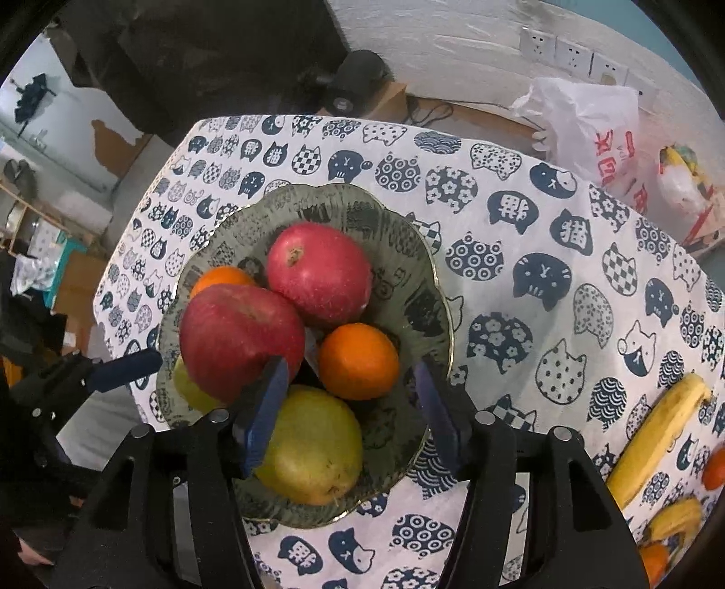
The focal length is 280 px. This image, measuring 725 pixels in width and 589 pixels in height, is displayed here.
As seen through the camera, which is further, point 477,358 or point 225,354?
point 477,358

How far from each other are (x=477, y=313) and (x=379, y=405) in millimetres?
87

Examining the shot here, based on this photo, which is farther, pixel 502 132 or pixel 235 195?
pixel 502 132

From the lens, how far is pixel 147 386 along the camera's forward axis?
0.24 metres

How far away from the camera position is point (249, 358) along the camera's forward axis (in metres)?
0.12

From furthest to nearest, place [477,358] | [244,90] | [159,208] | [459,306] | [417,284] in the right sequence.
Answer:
[244,90], [159,208], [417,284], [459,306], [477,358]

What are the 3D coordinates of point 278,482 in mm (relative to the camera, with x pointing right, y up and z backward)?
(-37, -98, -118)

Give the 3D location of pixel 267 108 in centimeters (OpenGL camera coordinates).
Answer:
(-20.8, 46.4, -56.7)

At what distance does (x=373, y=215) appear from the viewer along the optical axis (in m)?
0.22

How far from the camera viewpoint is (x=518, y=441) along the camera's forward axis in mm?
61

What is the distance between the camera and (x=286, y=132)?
0.925 ft

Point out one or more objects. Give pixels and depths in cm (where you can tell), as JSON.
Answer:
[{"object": "tabletop", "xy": [521, 385], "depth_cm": 13.3}, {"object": "bananas", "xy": [657, 435]}, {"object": "table", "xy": [544, 227], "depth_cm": 15.4}, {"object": "bowl", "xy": [435, 290], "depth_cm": 14.1}, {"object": "top apple", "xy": [240, 335], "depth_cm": 12.3}]

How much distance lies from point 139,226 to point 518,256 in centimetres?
50.8

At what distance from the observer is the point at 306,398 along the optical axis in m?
0.14

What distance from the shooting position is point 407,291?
19.6 cm

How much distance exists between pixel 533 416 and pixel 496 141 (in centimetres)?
73.0

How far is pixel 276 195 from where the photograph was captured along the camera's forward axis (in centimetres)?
21.9

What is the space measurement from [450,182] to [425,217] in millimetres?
35
